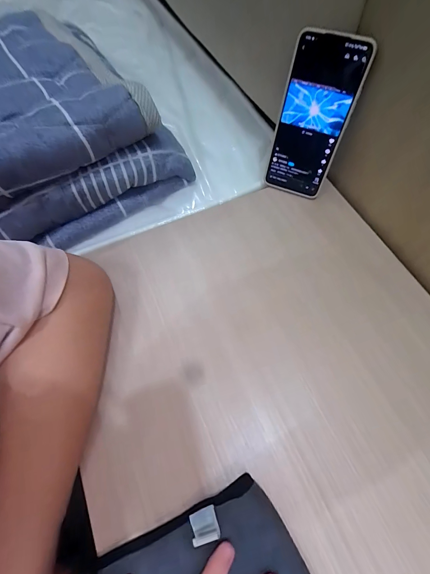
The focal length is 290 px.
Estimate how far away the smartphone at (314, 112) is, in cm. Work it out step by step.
Opposite edges: (341, 32), (297, 195)
True size parallel to the image plane ≈ 19.6 cm
Size in the image = sqrt((341 - 297)^2 + (195 - 32)^2) = 169 px
Distance from the camera = focal length * true size / size in the image = 290 * 19.6 / 169 = 33.6 cm
